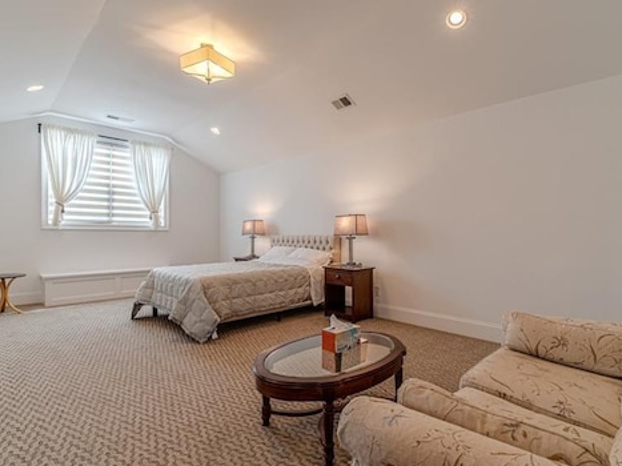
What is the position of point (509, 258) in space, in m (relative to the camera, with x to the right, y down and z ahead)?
(2.00, 0.26, 3.45)

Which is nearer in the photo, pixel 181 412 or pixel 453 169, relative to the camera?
pixel 181 412

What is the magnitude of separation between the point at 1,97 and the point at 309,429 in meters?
4.95

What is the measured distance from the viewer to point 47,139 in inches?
217

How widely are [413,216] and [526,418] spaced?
3046 millimetres

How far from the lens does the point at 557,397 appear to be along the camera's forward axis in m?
1.47

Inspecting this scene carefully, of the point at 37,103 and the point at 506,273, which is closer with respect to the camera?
the point at 506,273

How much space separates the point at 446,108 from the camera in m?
3.77

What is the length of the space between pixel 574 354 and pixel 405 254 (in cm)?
255

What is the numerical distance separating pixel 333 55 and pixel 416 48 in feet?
2.79

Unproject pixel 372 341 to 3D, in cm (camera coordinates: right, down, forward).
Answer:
(43, 75, 241)

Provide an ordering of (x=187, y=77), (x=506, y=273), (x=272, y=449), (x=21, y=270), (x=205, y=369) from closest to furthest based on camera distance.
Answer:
(x=272, y=449), (x=205, y=369), (x=506, y=273), (x=187, y=77), (x=21, y=270)

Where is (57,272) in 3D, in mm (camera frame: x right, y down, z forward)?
(-4005, 623, 5608)

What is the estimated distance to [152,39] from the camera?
3.41 metres

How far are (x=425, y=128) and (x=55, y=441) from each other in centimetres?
423

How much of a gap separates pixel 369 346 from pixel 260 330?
2.03m

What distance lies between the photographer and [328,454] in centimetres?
175

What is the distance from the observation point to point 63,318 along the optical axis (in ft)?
14.9

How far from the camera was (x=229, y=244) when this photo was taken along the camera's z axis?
7.31m

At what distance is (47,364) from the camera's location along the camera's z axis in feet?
10.0

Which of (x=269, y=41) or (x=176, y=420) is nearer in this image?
(x=176, y=420)

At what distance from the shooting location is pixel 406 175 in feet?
14.0

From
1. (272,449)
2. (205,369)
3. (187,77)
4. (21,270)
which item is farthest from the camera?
(21,270)
